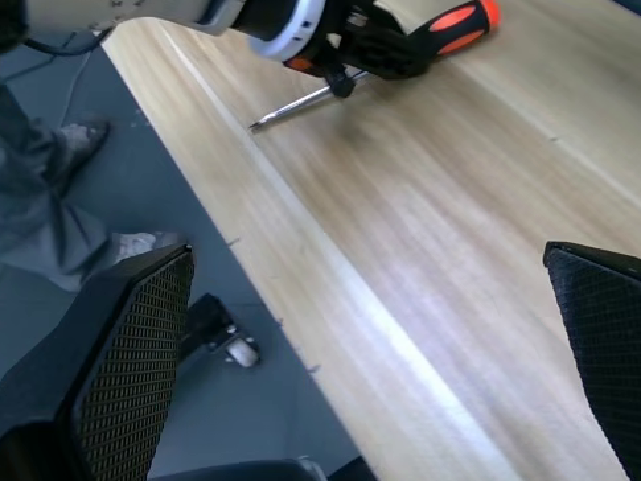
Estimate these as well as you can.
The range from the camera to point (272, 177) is 338 millimeters.
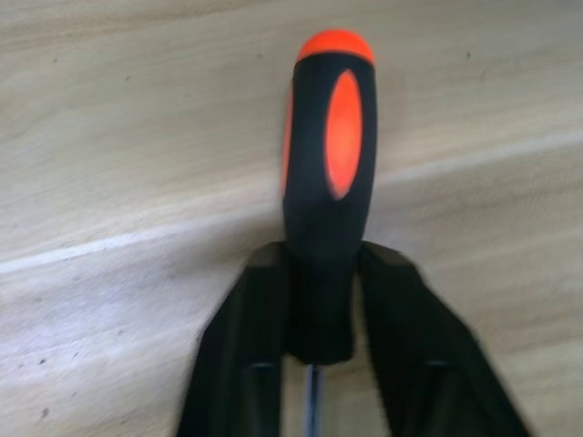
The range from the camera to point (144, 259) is 103 millimeters.
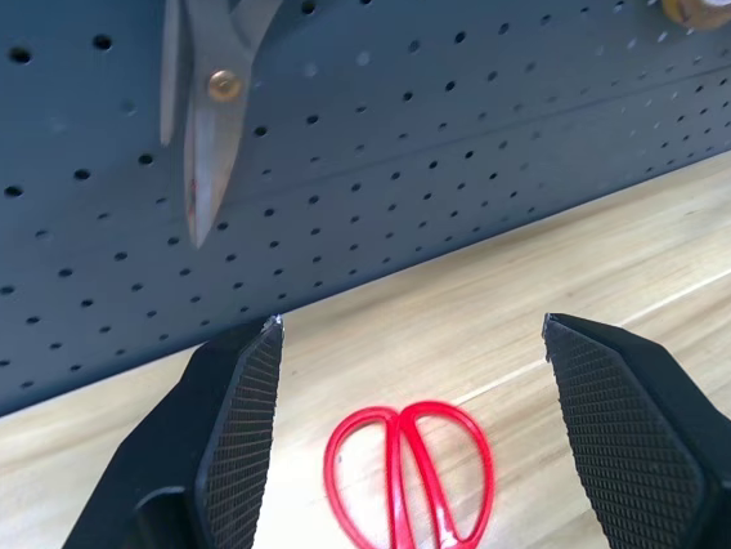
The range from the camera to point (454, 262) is 344 millimeters.
